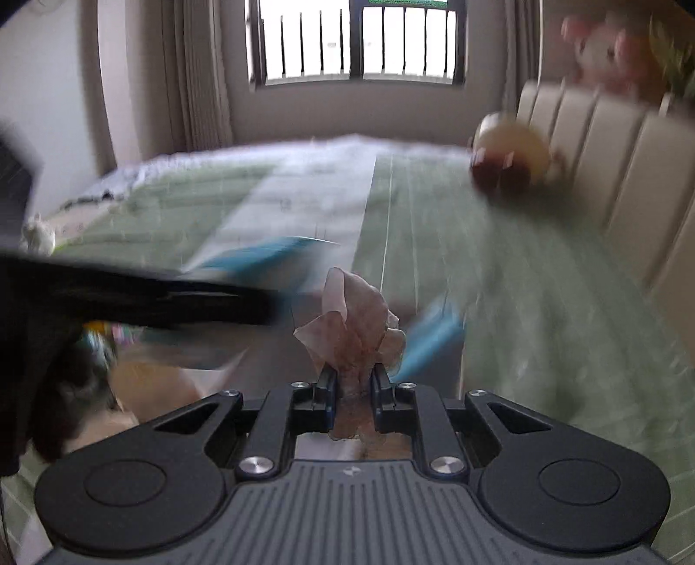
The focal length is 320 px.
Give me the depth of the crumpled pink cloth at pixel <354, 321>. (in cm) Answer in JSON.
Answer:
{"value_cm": 12.3}
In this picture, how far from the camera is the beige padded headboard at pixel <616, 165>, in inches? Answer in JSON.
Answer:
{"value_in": 17.4}
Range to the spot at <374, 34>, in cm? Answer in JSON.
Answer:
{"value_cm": 151.6}
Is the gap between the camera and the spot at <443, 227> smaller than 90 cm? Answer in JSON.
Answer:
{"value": true}
